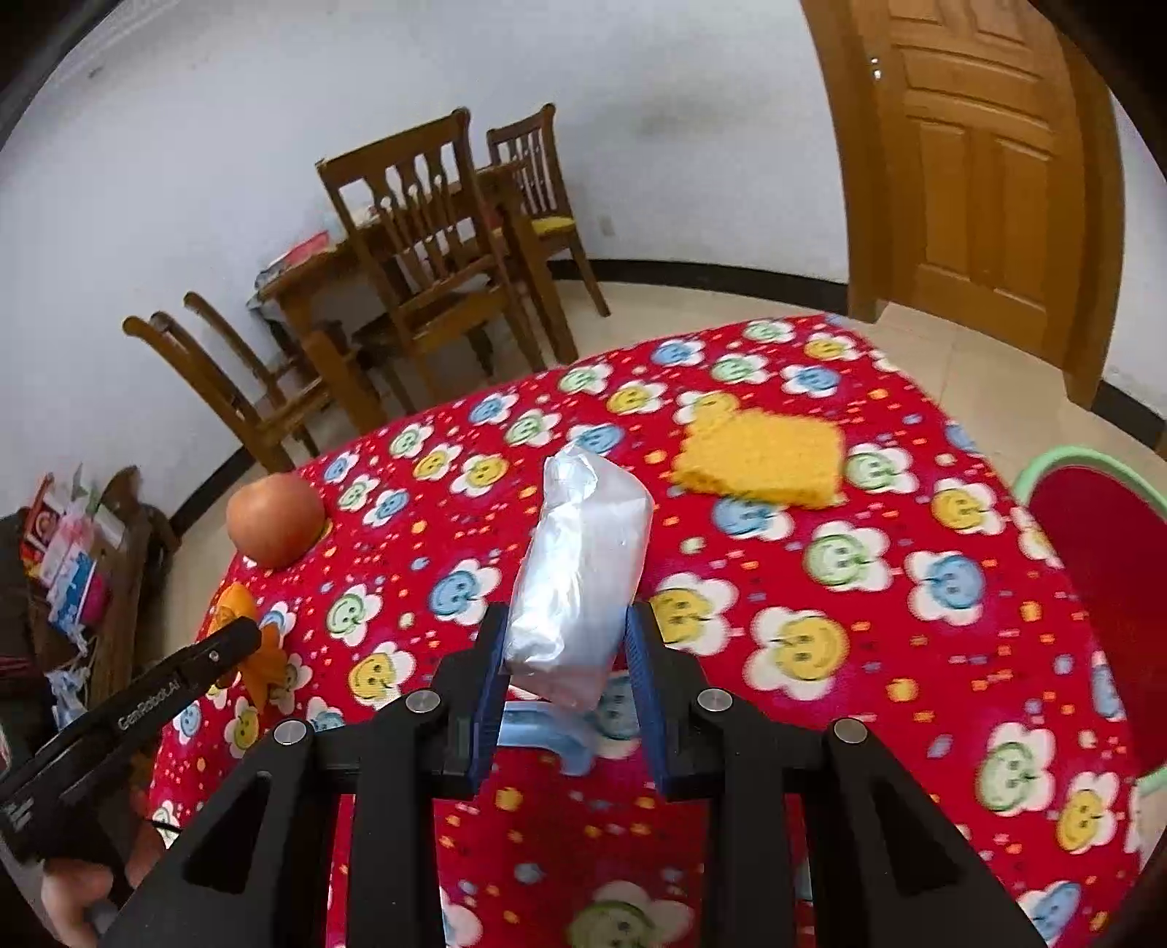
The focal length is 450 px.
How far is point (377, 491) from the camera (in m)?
0.307
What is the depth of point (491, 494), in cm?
25.9
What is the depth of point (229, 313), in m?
1.528
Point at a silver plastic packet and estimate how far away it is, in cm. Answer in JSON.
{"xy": [577, 580], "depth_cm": 10.6}
